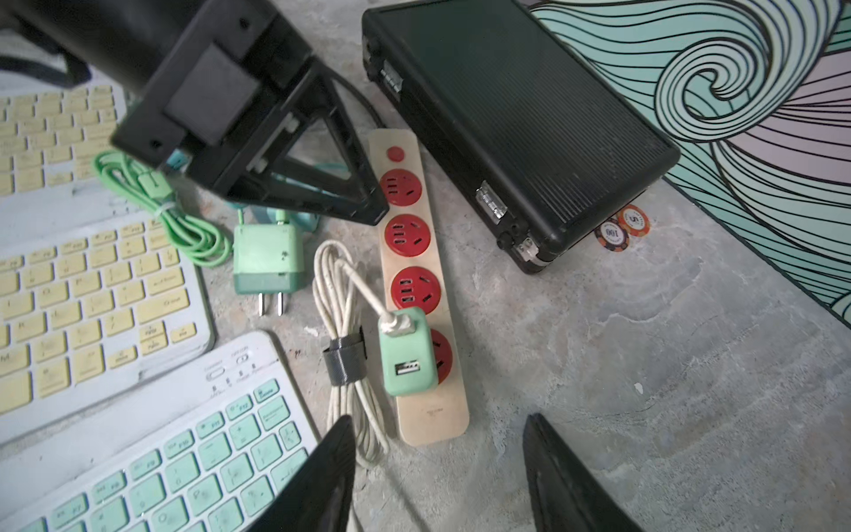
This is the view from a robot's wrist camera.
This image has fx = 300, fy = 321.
| the long beige power strip located at x=432, y=414 forward offset from the gripper tips along the gripper's axis | 2.7 in. |
| the mint green plastic charger block located at x=407, y=354 offset from the jaw tips along pointing direction | 2.2 in. |
| lateral move to align with the mint green plastic charger block located at x=407, y=354 | 0.5 in to the left. |
